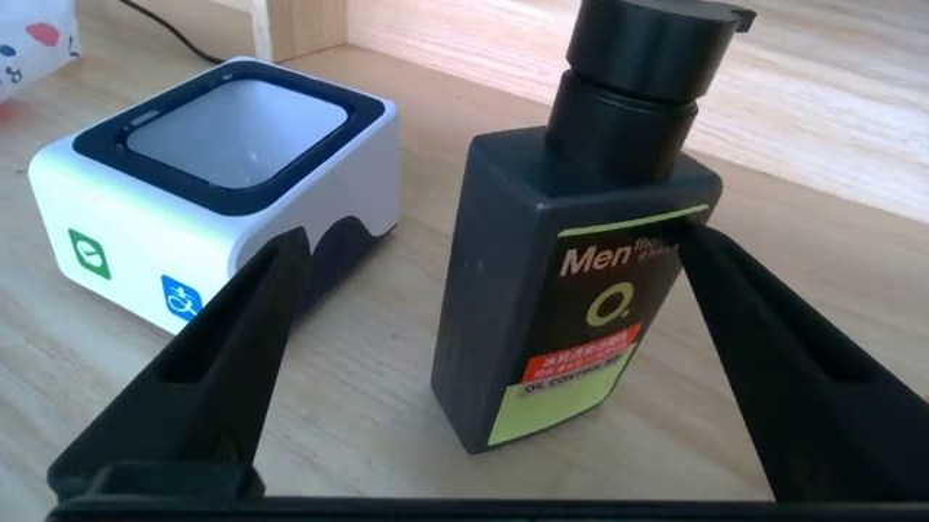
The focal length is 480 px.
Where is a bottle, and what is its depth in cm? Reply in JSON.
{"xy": [585, 187], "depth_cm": 10.2}
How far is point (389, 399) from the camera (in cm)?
16.5
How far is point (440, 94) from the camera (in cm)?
40.2
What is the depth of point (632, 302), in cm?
12.9
